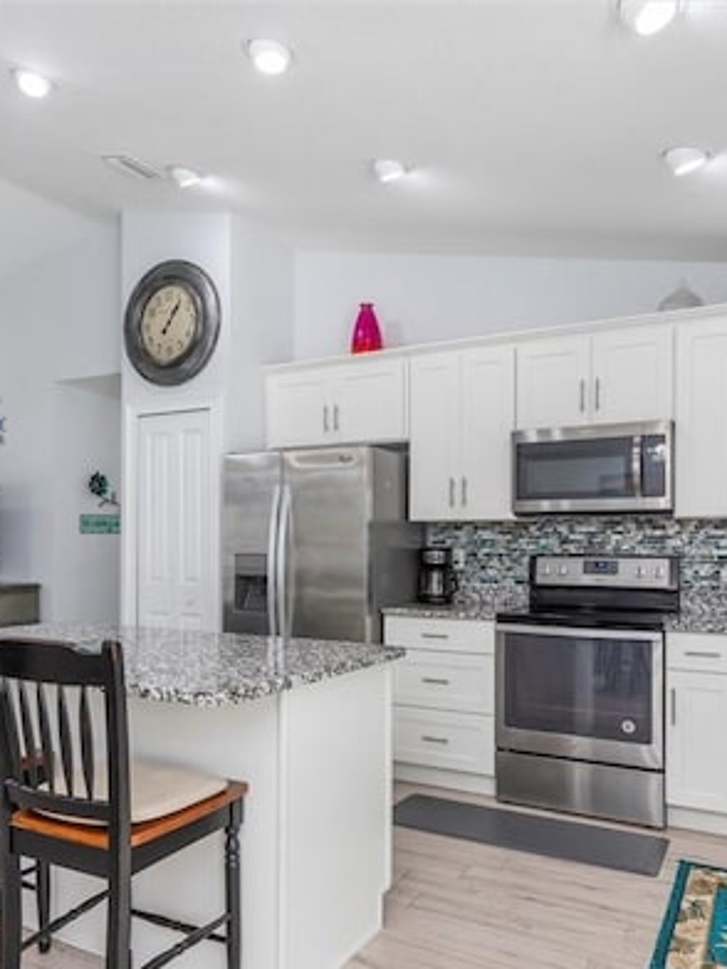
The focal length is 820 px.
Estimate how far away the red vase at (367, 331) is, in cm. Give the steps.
Opposite edges: (366, 301), (366, 352)
Real size ≈ 28.2 cm
Apparent size = 352 − 301 = 51 px
Distance from the camera = focal length × real size ÷ apparent size = 820 × 28.2 ÷ 51 = 453.4 cm
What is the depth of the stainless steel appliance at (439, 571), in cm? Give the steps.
Opposite edges: (436, 545), (436, 604)
Real size ≈ 31.3 cm
Apparent size = 604 − 545 = 59 px
Distance from the camera = focal length × real size ÷ apparent size = 820 × 31.3 ÷ 59 = 435.0 cm
